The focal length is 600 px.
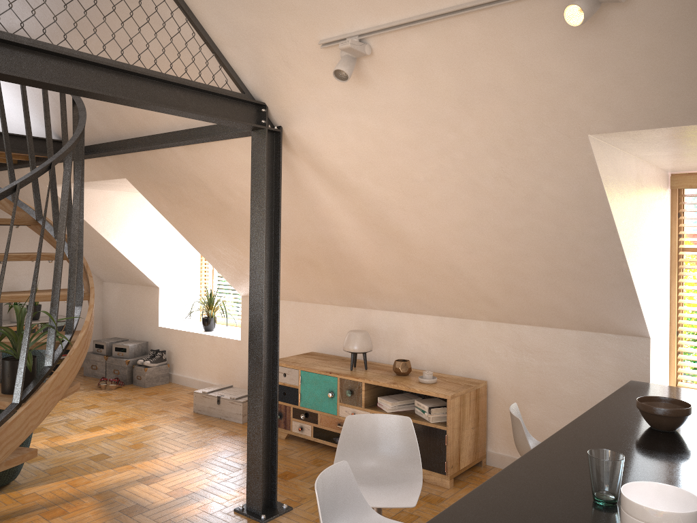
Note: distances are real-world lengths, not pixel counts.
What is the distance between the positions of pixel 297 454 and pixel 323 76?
2967mm

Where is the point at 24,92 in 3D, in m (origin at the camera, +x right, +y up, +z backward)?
(-2.25, 0.99, -4.19)

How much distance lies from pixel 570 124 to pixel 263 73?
5.55ft

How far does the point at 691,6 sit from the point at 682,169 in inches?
86.0

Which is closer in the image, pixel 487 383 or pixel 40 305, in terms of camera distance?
pixel 487 383

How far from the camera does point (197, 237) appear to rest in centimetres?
559

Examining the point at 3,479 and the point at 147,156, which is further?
the point at 147,156

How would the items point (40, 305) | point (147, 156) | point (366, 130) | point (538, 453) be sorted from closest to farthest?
point (538, 453) → point (366, 130) → point (147, 156) → point (40, 305)

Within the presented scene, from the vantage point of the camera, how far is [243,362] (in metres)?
6.26

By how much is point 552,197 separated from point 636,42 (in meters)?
1.04

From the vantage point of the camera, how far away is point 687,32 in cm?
227

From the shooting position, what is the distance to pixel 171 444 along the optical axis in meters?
4.91

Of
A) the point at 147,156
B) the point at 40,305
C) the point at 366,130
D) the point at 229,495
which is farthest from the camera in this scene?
the point at 40,305

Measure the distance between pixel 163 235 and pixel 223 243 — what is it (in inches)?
82.1

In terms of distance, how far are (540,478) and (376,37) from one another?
2035mm

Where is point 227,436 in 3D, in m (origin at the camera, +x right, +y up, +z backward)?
(-1.02, -1.70, -5.11)

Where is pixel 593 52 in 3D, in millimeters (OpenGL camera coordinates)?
(1010, 755, -2490)

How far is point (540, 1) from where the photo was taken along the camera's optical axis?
2.41 meters

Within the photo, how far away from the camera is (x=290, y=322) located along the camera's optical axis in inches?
230

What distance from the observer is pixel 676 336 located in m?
4.34

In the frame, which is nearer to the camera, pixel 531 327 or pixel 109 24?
pixel 109 24

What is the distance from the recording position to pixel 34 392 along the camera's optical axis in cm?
308

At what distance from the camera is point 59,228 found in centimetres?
319
